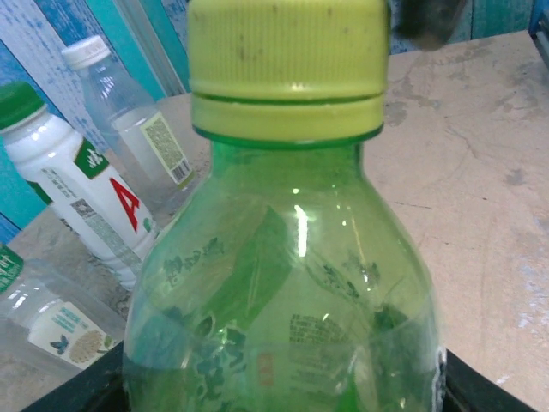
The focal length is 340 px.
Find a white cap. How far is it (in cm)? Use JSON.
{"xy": [90, 51], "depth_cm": 30.4}
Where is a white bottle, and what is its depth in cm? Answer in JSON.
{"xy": [60, 163], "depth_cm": 24.1}
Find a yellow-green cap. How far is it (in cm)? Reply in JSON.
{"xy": [286, 70], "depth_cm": 4.5}
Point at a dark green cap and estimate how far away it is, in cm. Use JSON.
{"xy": [20, 100], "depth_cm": 22.4}
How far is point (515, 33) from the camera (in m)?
0.482
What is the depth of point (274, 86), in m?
0.046
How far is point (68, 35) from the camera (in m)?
0.607
